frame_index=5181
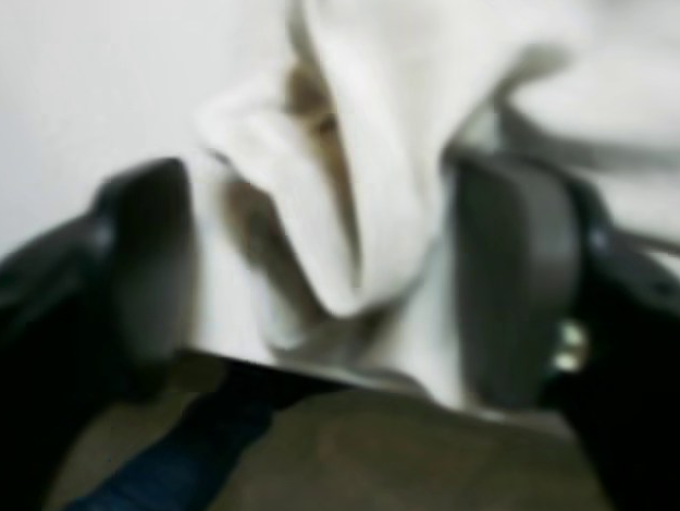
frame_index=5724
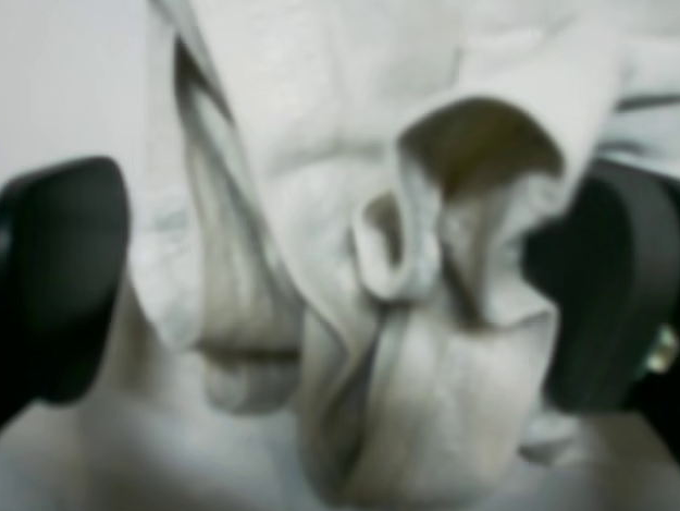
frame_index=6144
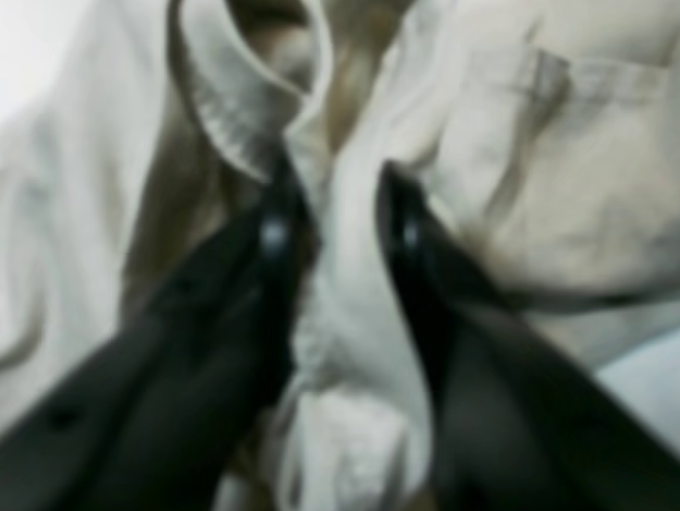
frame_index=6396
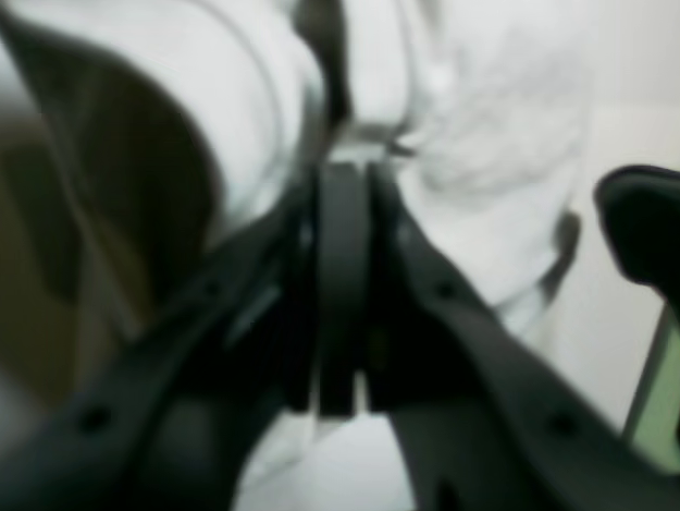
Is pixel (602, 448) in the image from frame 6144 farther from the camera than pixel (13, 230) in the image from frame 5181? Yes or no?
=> no
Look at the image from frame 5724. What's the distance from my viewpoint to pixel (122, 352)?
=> about 14.6cm
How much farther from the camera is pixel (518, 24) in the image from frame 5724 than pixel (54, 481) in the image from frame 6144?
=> 3.5cm
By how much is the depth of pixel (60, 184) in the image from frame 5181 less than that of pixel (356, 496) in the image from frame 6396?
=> 13.9cm
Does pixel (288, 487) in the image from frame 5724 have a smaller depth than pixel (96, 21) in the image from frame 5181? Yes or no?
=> no
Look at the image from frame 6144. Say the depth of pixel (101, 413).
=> about 6.4cm
